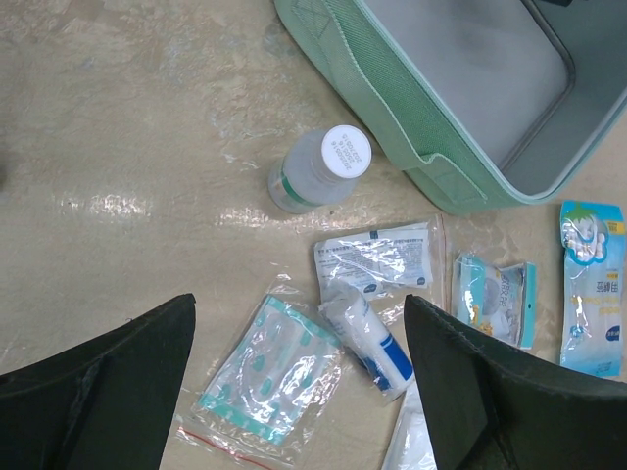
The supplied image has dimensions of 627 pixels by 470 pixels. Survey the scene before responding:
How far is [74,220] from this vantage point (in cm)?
24.4

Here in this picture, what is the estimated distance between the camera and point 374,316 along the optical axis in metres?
0.272

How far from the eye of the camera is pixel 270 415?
0.896ft

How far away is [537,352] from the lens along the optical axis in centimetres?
35.9

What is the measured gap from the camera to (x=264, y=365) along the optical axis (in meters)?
0.273

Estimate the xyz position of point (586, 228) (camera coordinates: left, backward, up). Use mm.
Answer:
(-260, -368, 9)

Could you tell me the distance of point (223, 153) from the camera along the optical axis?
0.903 ft

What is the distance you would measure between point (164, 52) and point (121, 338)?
0.777 feet

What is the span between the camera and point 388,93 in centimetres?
25.3

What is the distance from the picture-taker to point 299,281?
0.289 m

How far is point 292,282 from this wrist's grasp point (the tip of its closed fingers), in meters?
0.140

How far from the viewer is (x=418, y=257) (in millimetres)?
312

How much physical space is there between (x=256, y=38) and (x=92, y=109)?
0.416 feet

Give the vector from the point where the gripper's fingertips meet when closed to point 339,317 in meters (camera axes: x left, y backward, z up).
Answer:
(-0.022, -0.113, -0.030)

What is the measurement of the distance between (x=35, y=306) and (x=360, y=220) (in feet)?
0.749

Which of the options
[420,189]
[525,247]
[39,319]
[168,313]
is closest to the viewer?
[168,313]

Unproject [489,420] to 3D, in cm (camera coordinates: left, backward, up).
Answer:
(-3.4, -7.6, -3.6)

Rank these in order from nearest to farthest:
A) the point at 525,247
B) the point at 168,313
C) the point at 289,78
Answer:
the point at 168,313 → the point at 289,78 → the point at 525,247

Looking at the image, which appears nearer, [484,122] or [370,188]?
[370,188]

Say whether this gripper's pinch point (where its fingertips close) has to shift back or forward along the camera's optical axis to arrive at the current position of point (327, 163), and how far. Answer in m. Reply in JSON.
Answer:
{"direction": "forward", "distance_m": 0.047}

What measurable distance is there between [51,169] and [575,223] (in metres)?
0.436

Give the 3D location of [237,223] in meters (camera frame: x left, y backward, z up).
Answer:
(0.059, -0.276, 0.010)

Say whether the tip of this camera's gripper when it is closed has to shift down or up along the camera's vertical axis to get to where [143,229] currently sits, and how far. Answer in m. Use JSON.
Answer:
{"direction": "up", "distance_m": 0.030}

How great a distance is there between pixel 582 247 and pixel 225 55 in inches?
14.27

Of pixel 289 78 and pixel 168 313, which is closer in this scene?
pixel 168 313

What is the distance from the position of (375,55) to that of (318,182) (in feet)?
0.312
